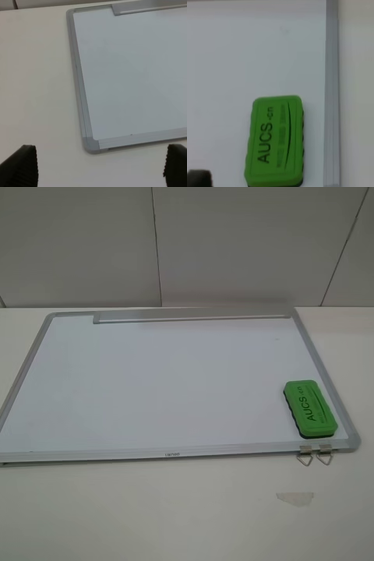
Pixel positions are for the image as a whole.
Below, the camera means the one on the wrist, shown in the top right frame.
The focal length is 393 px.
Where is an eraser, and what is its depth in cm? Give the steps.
Location: (274, 142)
Edges: (248, 143), (303, 143)
Span in pixels = 303 - 248 = 55 px
True span ≈ 5.8 cm
Depth = focal length * true span / span in pixels = 393 * 5.8 / 55 = 41.4 cm
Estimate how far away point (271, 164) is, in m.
0.398
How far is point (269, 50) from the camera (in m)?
0.533
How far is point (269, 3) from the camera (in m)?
0.597
